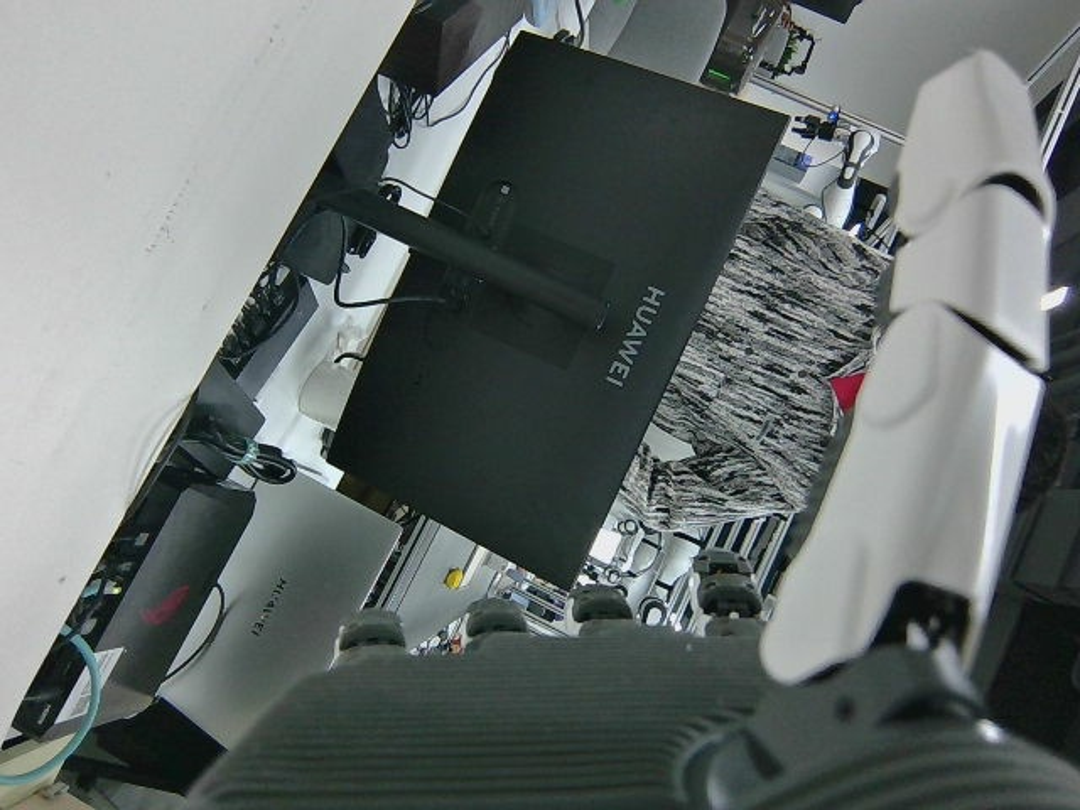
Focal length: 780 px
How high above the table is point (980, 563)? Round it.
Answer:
38 cm
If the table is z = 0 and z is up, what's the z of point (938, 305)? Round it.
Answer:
37 cm
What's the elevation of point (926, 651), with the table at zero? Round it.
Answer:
37 cm
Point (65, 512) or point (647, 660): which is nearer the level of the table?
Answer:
point (65, 512)
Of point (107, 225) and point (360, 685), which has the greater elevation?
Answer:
point (360, 685)
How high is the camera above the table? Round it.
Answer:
34 cm
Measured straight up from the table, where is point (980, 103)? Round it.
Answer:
36 cm
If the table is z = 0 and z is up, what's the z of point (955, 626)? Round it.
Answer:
38 cm
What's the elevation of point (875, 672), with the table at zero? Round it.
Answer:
37 cm
